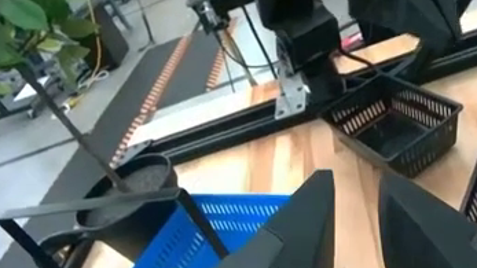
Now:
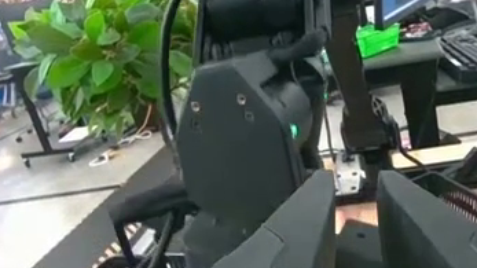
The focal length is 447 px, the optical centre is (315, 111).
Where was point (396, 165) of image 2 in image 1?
[342, 71]
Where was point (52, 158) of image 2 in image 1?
[12, 119]
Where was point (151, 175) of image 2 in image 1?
[119, 114]
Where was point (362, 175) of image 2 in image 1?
[306, 90]
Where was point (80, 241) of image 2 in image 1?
[62, 195]
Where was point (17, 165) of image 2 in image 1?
out of view
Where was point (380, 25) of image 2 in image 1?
out of view
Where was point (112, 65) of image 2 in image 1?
out of view
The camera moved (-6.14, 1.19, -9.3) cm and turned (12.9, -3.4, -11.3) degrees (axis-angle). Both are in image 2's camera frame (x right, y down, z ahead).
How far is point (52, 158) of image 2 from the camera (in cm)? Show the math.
In image 1: (12, 119)
Lens distortion: small
Without the rotation = (12, 119) rotated by (-12.9, 3.4, 11.3) degrees = (40, 162)
Parallax in x = 40 - 52 = -12 px
Pixels from centre = 40 - 315 = -275 px
Depth = (focal length * move right - pixels from centre * move ahead) / parallax = (447 * (-6.14) - (-275) * (-9.3)) / (-12) = (-2744.58 - 2557.5) / (-12) = -5302.08 / (-12) = 441.8 cm
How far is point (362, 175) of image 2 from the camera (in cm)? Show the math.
In image 1: (306, 90)
Lens distortion: small
Without the rotation = (306, 90) rotated by (-12.9, 3.4, 11.3) degrees = (327, 192)
Parallax in x = 327 - 362 = -35 px
Pixels from centre = 327 - 315 = 12 px
Depth = (focal length * move right - pixels from centre * move ahead) / parallax = (447 * (-6.14) - 12 * (-9.3)) / (-35) = (-2744.58 - (-111.6)) / (-35) = -2632.98 / (-35) = 75.2 cm
